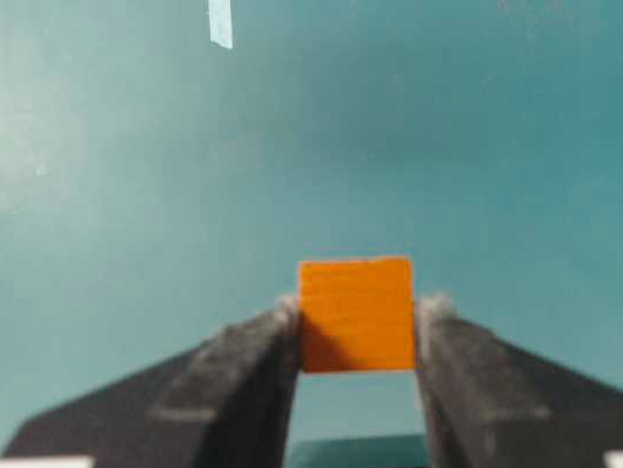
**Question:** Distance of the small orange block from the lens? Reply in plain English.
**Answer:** About 15.5 centimetres.

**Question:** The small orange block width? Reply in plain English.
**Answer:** Close to 2.3 centimetres.

